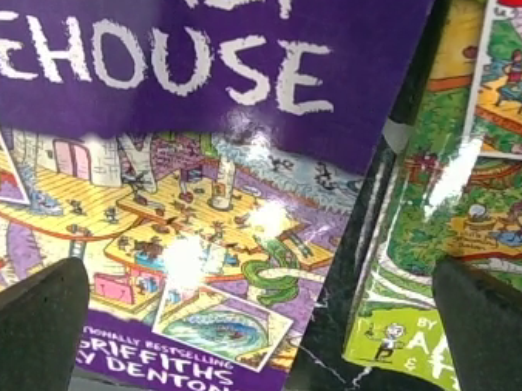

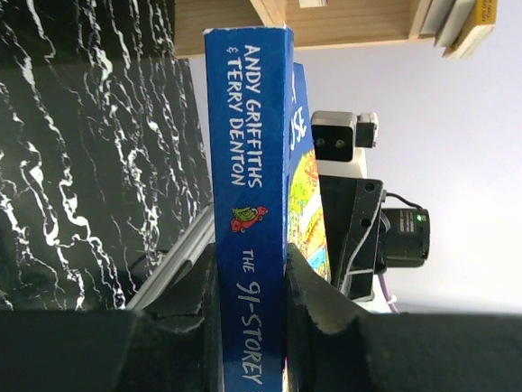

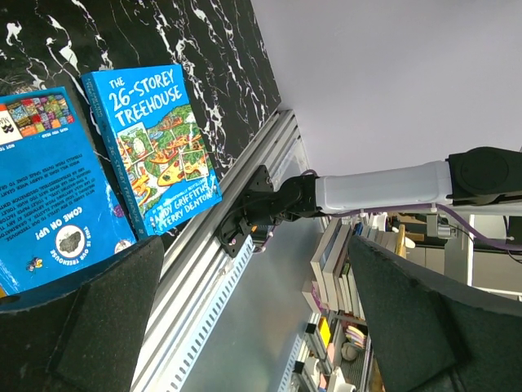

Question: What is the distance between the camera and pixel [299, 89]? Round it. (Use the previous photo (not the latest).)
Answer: 0.17 m

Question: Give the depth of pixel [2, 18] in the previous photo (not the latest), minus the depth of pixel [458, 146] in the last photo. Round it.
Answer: -0.35 m

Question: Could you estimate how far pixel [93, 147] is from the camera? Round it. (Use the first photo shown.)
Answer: 0.14 m

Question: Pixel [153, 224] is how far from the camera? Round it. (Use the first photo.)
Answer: 0.16 m

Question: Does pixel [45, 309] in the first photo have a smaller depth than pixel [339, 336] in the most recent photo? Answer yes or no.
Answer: yes

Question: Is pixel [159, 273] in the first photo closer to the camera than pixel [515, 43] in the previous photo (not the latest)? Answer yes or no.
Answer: yes

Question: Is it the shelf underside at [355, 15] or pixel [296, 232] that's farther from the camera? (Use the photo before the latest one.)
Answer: the shelf underside at [355, 15]

